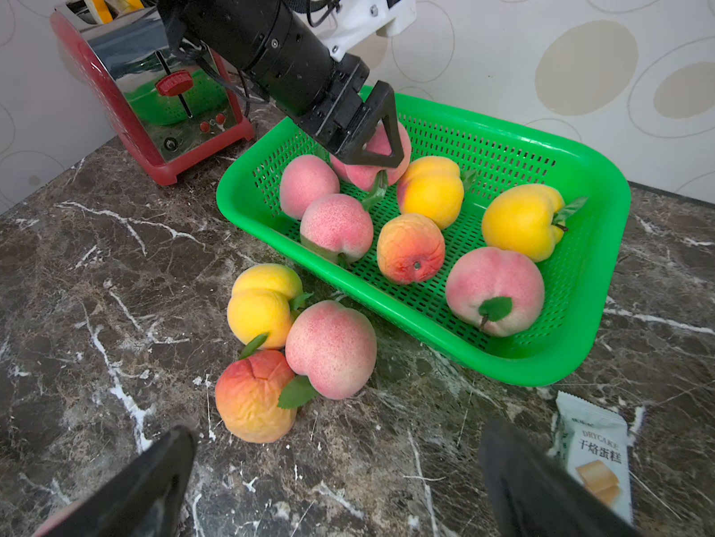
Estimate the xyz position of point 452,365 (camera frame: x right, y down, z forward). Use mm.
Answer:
(95, 92, 311)

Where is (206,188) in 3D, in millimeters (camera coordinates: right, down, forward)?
(-246, -121, 473)

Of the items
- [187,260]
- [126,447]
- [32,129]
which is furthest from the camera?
[32,129]

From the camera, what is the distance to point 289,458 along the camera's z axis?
0.898 ft

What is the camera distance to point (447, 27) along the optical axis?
1.467ft

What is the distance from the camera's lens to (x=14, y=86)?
47.3 centimetres

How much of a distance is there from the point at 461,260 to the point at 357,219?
4.38 inches

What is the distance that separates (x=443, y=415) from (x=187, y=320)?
11.85 inches

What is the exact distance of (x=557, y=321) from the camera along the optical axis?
0.250 meters

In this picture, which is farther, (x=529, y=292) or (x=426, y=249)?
(x=426, y=249)

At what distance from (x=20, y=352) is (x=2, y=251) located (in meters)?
0.201

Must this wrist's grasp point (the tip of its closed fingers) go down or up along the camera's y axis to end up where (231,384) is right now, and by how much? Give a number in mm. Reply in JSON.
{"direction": "down", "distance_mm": 40}

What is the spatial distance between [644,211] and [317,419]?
1.517 ft

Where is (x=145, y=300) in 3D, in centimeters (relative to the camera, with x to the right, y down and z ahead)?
(-27.1, 3.9, 36.8)

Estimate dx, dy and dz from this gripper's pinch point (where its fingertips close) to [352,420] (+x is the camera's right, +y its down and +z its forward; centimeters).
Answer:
(0.0, 8.6, 19.3)

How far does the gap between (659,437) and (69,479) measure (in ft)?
1.746

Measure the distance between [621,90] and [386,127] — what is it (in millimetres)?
343

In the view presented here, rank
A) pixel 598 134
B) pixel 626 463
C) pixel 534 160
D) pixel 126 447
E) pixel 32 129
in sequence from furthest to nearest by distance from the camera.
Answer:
pixel 32 129 > pixel 598 134 > pixel 534 160 > pixel 126 447 > pixel 626 463

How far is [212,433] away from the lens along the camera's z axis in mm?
286

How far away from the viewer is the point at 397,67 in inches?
20.51

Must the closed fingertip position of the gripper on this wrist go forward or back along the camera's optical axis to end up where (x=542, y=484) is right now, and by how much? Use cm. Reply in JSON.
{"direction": "back", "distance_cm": 2.3}

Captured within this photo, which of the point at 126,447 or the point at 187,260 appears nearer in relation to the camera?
the point at 126,447

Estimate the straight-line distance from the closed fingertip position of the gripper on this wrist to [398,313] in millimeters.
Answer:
145

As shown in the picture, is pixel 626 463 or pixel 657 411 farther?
pixel 657 411

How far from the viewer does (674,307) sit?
33.4cm

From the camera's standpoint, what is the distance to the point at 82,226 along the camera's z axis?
44.3cm

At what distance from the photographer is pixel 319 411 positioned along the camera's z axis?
0.294 m
